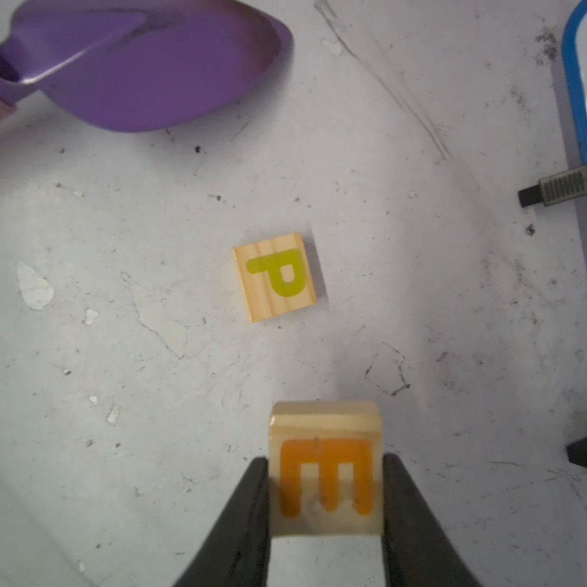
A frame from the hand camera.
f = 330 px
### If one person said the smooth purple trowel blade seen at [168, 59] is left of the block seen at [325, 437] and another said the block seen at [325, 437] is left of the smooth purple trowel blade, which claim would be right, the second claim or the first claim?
the first claim

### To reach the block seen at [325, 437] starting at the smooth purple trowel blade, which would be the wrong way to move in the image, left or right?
left

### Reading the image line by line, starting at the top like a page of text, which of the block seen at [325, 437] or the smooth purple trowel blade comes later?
the block

